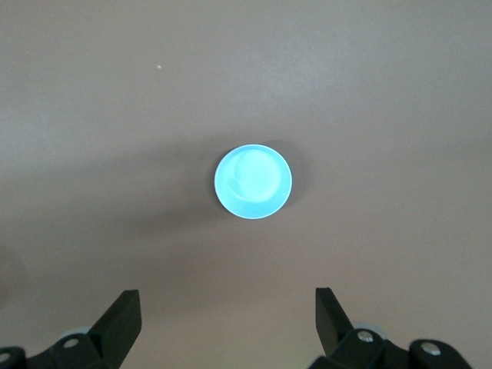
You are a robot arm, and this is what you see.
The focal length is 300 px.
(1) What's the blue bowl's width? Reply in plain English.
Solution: Close to 12.3 cm.
